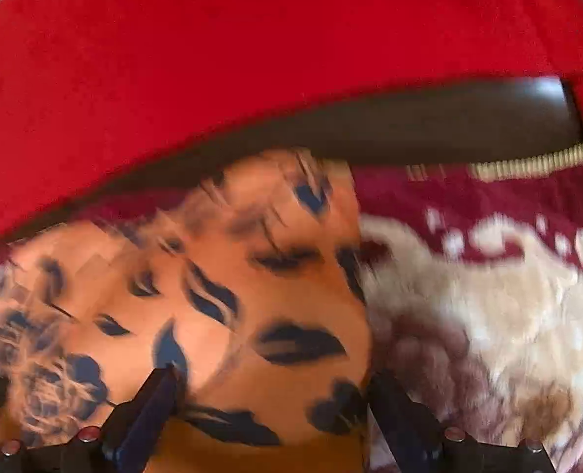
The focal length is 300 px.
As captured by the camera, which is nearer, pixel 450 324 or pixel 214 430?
pixel 214 430

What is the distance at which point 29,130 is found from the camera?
370mm

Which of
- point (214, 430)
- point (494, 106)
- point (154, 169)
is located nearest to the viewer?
point (214, 430)

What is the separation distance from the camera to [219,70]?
305 millimetres

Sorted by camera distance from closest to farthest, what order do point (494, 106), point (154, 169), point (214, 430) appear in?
point (214, 430) < point (494, 106) < point (154, 169)

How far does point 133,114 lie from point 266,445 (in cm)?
39.6

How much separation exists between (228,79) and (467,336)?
0.331 metres

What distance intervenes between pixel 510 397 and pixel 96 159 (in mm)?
518

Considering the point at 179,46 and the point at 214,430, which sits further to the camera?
the point at 179,46

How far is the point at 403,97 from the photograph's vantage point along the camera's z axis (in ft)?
0.931

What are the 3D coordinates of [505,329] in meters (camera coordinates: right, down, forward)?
(0.139, 0.052, 0.153)

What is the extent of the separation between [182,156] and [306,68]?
0.181 m

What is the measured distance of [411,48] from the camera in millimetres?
257

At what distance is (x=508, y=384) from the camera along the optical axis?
129 millimetres

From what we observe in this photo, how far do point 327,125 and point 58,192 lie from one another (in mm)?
432

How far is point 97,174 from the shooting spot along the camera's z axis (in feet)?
1.229

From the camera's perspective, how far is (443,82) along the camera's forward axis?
10.56 inches

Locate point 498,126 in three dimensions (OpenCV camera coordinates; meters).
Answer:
(0.229, -0.132, 0.265)

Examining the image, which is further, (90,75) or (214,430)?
(90,75)

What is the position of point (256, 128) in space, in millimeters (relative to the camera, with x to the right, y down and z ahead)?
(-37, -123, 327)

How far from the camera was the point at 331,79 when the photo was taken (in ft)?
0.945

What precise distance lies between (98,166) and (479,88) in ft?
1.632

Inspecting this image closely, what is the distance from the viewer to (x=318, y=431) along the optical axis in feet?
0.295
